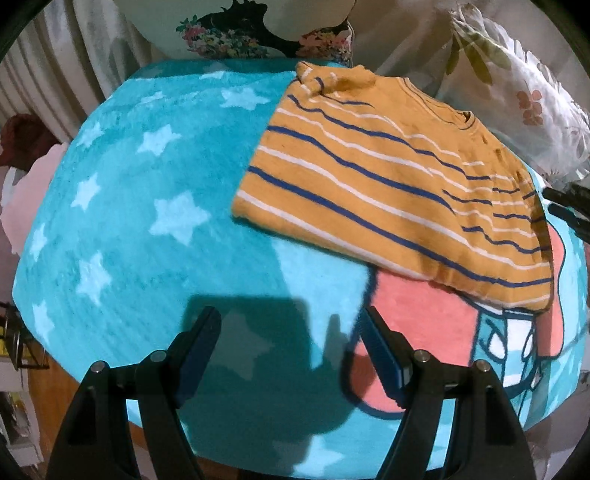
Estimate the distance from the camera to the spot at (431, 247). Measure in cm. No need to be exact. Digits only. 15
Can you see a turquoise star blanket? Reply YES or NO. YES
